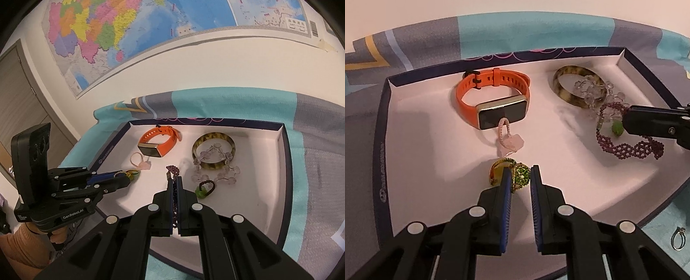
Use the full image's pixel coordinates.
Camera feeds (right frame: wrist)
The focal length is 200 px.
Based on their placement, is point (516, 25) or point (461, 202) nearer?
point (461, 202)

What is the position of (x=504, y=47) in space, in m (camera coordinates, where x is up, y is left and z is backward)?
(0.121, 0.017, -0.247)

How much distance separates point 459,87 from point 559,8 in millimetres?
198

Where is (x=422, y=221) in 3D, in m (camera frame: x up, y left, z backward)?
(-0.057, 0.065, -0.120)

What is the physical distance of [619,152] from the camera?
15.4 centimetres

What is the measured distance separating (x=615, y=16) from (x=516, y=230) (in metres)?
0.361

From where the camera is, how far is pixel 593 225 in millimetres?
71

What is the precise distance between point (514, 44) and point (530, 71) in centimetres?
6.8

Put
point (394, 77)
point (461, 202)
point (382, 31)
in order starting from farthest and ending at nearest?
point (382, 31) → point (394, 77) → point (461, 202)

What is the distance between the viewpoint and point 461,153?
153mm

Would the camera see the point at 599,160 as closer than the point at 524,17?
Yes

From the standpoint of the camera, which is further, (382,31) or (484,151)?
(382,31)

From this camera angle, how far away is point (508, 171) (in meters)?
0.119

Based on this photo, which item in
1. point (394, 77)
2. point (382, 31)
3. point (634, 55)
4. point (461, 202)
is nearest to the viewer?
point (461, 202)

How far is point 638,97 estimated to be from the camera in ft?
0.710

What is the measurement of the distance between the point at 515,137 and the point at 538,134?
0.075ft

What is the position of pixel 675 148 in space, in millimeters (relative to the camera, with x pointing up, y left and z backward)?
(-15, -180, -177)

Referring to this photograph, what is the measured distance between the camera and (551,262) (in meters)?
0.114

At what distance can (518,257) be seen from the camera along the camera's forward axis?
0.378ft

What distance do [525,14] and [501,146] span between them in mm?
188

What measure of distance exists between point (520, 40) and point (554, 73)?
7.5 cm

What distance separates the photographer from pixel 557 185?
5.77 inches

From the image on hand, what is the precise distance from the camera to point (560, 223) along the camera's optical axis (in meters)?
0.077
